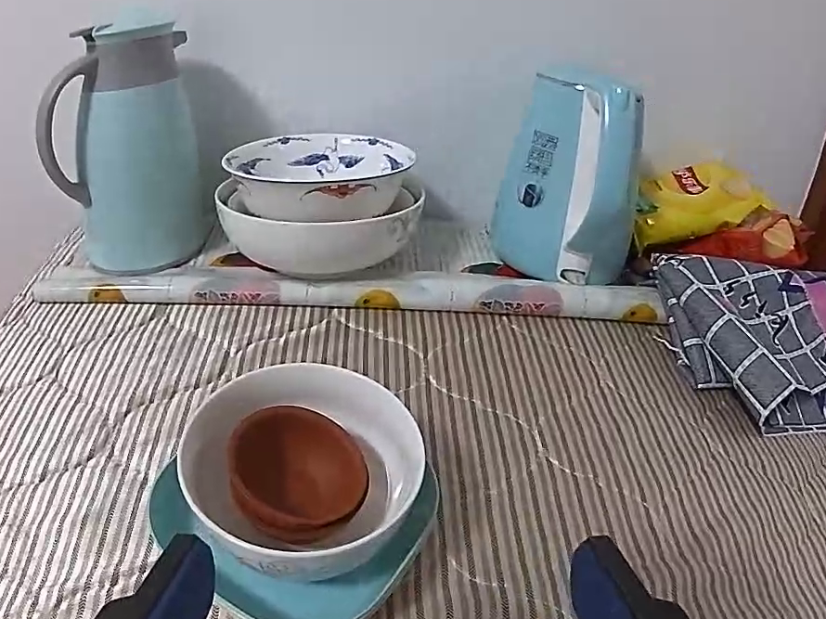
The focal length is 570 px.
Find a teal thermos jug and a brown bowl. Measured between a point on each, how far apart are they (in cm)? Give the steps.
Teal thermos jug: at (133, 139), depth: about 42.8 cm
Brown bowl: at (299, 463), depth: about 29.4 cm
Offset across the image: about 31.6 cm
Depth offset = 42.8 - 29.4 = 13.4 cm
Distance = sqrt(offset across the image^2 + depth offset^2) = sqrt(31.6^2 + 13.4^2) = 34.3 cm
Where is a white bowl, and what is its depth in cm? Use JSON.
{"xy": [392, 453], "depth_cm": 29.8}
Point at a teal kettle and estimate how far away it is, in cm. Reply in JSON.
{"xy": [574, 179], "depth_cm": 46.3}
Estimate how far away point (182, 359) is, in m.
0.43
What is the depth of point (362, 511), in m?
0.28
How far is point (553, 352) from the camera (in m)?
0.47
